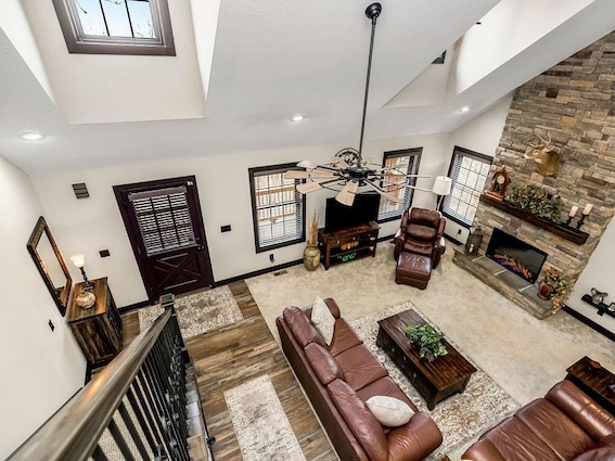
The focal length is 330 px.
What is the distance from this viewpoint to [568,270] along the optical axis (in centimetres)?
509

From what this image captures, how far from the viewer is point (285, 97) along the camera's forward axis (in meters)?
3.63

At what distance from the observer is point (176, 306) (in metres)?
5.48

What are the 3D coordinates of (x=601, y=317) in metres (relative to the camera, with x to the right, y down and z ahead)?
(4.52, 1.33, 4.92)

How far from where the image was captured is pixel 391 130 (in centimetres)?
580

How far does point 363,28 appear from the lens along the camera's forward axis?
9.11 feet

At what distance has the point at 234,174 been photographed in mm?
5301

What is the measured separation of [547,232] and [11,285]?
6958mm

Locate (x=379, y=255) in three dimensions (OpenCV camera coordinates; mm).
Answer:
(1518, 529, 6893)

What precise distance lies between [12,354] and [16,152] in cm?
217

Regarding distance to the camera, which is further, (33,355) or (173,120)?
(173,120)

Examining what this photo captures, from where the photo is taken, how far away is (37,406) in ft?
9.04

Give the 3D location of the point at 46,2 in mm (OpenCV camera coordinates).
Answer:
(-2093, -1826, 2684)

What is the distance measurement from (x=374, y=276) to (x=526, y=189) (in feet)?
9.85

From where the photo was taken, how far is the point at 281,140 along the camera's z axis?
508 cm

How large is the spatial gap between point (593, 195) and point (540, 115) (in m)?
1.46

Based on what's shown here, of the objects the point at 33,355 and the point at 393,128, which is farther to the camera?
the point at 393,128

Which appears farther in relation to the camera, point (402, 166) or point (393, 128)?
point (402, 166)

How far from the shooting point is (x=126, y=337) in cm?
500

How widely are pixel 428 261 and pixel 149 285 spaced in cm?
488

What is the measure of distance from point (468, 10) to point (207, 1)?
217 centimetres

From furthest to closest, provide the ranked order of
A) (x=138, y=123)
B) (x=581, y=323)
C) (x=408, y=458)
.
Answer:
(x=581, y=323) → (x=138, y=123) → (x=408, y=458)

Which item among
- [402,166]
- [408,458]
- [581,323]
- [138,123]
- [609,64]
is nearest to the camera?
[408,458]
